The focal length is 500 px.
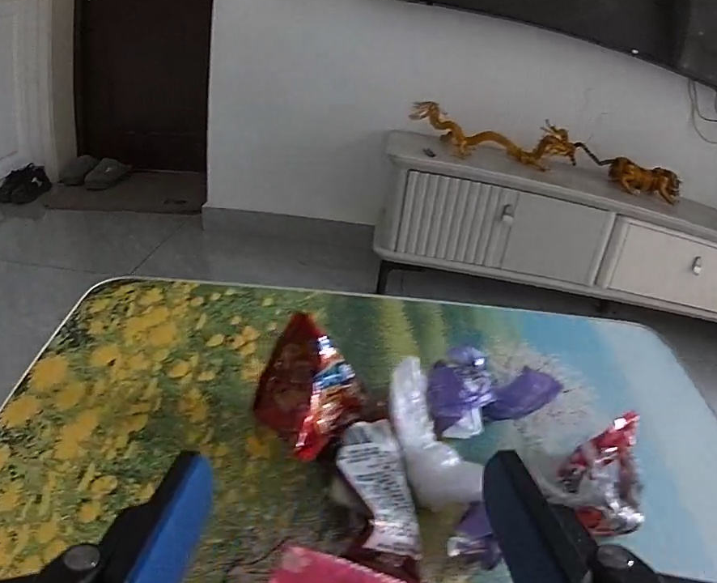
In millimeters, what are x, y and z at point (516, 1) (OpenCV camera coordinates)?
(442, -818, 1171)

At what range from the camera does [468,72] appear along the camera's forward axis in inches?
52.30

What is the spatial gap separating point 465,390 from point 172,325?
0.241 metres

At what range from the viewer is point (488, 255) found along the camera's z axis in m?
1.308

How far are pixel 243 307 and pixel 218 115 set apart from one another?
4.150ft

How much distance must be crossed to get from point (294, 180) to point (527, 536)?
1552 millimetres

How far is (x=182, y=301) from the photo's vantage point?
424mm

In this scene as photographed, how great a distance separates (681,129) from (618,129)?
254 millimetres

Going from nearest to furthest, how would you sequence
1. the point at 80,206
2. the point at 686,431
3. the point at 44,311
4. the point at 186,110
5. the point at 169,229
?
the point at 686,431, the point at 44,311, the point at 169,229, the point at 80,206, the point at 186,110

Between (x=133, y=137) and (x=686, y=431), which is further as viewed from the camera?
(x=133, y=137)

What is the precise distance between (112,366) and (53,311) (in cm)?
107.5

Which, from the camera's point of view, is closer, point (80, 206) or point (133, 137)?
point (80, 206)

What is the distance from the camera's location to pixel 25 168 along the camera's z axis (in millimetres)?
1889

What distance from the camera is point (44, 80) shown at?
182.6 centimetres

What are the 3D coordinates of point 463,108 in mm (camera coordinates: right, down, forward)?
(310, -546, 1383)

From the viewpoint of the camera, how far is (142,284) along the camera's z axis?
0.443 m

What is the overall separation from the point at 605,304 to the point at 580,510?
142.8cm

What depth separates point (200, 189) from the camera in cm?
197.9

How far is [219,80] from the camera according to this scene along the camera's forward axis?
143.7cm

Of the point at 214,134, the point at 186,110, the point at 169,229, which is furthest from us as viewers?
the point at 186,110

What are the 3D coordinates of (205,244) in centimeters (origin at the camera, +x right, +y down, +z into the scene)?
(-50.3, -16.1, 158.7)

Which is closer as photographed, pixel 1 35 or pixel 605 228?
pixel 605 228

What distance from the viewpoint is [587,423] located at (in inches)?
13.33
